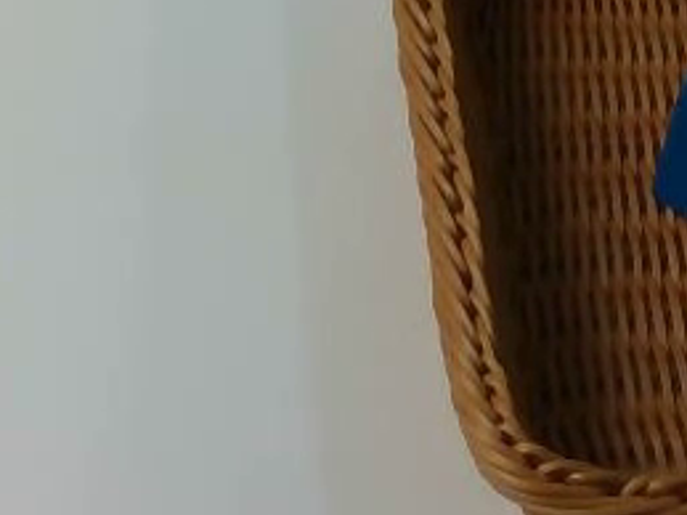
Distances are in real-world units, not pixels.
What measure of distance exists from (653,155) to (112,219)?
183 mm

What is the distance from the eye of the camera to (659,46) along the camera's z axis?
1.942 ft

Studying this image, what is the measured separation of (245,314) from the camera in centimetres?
51.2

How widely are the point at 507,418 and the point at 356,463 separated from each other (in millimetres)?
82

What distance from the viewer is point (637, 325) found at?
0.504 m

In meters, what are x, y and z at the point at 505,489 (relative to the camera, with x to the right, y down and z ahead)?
(0.039, 0.057, 0.399)

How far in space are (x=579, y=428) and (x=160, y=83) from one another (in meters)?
0.203

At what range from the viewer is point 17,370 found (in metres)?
0.493

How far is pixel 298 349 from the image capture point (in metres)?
0.504

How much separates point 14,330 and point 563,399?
0.556ft

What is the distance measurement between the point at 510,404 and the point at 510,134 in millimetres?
167

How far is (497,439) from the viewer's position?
403mm

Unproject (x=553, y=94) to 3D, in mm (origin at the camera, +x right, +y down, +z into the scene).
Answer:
(73, -57, 572)

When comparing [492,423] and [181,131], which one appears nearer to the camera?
[492,423]

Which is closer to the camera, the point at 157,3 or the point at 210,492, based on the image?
the point at 210,492

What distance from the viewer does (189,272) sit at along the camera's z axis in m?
0.523

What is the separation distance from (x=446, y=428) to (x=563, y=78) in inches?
6.01

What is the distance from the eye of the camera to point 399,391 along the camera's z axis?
495 mm

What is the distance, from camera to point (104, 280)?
0.518m

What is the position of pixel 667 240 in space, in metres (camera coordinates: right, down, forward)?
(0.103, -0.005, 0.528)
